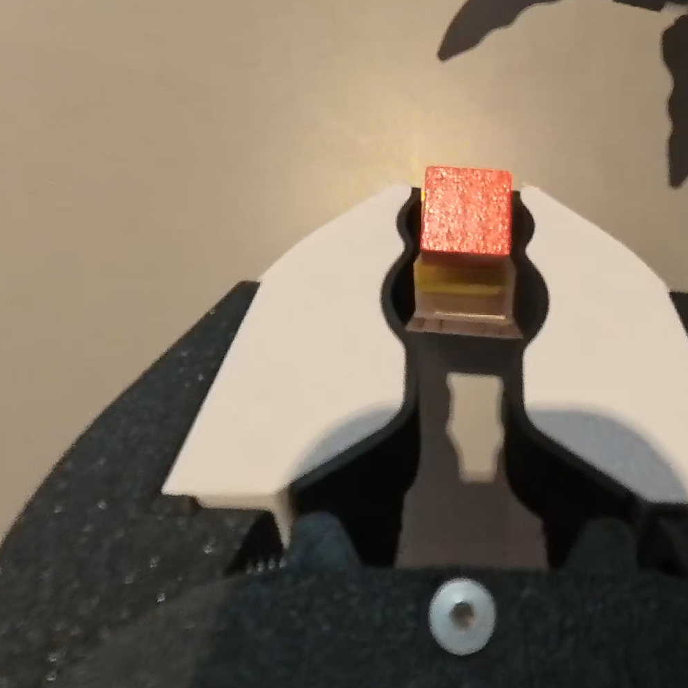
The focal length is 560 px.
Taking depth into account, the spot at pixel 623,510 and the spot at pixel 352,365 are 1.6 inches apart.
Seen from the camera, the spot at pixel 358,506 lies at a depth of 3.1 inches.
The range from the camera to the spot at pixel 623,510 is 2.5 inches.
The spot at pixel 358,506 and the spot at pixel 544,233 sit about 2.3 inches from each other.
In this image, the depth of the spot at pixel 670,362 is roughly 2.9 inches.
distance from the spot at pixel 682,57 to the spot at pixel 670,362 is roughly 9.8 inches
